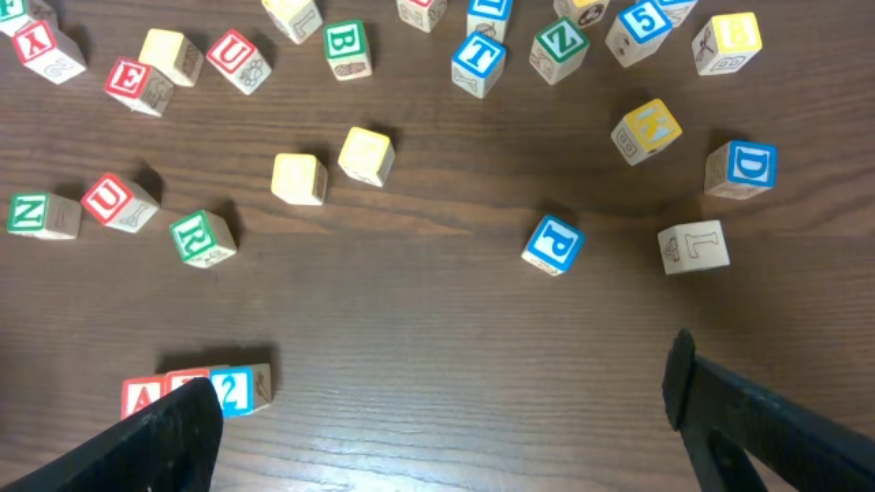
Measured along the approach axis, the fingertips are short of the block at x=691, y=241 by 195 mm.
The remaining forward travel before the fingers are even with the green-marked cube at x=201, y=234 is 213 mm.
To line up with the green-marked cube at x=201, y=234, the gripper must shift left.
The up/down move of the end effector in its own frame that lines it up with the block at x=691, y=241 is 48 mm down.
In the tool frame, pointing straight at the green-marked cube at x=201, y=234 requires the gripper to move down.
